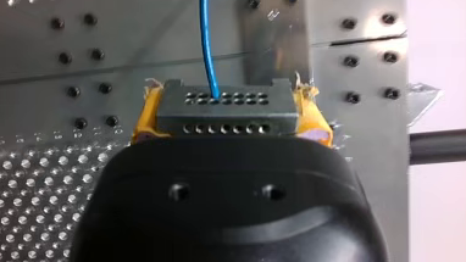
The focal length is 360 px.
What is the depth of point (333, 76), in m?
0.30
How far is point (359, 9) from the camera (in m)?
0.29
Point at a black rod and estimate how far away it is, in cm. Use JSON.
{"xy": [440, 146], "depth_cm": 33.4}
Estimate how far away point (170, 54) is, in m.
0.32
